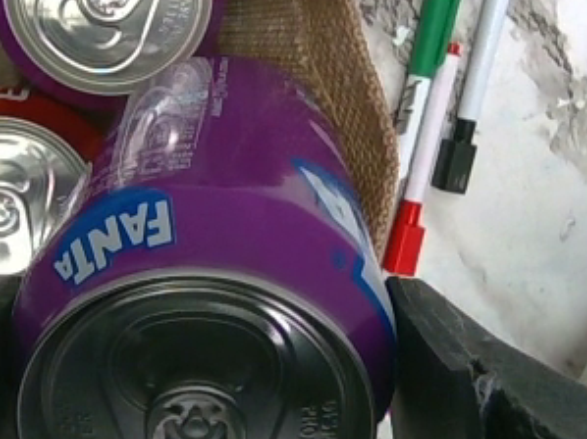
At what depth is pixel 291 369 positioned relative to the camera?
11.3 cm

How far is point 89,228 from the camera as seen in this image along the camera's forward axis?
11.5 centimetres

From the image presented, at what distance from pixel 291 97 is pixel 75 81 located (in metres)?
0.06

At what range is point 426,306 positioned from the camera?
124 mm

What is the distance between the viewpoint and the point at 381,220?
196 millimetres

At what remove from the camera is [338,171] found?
149mm

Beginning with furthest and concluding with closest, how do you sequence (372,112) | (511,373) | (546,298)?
(546,298), (372,112), (511,373)

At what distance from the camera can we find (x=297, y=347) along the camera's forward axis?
0.11m

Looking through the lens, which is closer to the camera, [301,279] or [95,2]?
[301,279]

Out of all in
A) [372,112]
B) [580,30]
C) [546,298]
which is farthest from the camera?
[546,298]

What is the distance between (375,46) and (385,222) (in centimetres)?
15.7

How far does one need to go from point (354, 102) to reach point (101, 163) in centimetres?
7.2

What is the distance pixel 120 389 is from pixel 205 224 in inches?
1.08

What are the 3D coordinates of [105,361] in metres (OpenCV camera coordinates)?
(-0.027, 0.020, 0.111)

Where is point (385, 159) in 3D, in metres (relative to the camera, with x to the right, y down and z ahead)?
(0.022, -0.015, 0.189)

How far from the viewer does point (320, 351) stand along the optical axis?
112 millimetres

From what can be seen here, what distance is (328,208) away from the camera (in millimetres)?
127

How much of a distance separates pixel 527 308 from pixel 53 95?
26.6 cm

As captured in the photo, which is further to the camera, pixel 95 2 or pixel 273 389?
pixel 95 2

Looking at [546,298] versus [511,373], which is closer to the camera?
[511,373]

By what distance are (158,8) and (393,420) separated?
0.12 m

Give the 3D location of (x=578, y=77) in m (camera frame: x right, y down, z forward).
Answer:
(0.131, -0.066, 0.362)

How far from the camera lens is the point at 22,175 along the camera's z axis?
0.20 metres
